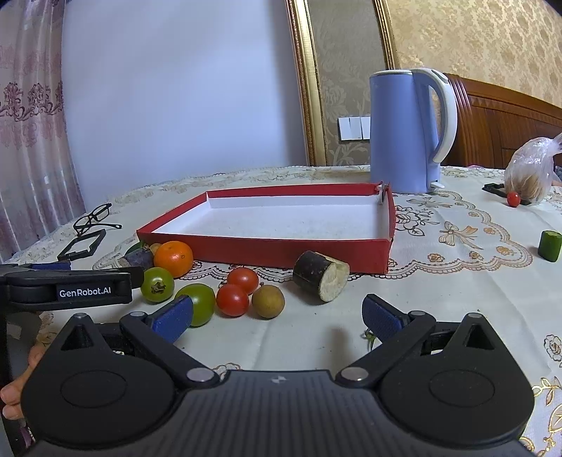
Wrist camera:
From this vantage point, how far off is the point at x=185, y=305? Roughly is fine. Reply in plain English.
The point at x=185, y=305 appears at a camera distance of 12 cm.

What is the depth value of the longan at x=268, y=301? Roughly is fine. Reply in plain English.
The distance from the camera to the longan at x=268, y=301 is 19 cm.

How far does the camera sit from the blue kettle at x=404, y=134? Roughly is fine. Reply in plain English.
From the lens, the blue kettle at x=404, y=134 is about 40 cm away.

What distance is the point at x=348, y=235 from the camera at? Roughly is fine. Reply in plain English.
From where the picture was taken, the point at x=348, y=235 is about 31 cm away.

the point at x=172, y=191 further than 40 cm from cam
yes

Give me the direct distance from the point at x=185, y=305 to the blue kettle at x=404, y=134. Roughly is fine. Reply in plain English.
Going straight from the point at x=185, y=305 to the blue kettle at x=404, y=134 covers 44 cm.

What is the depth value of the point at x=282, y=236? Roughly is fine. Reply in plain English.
The camera is separated from the point at x=282, y=236 by 33 cm.

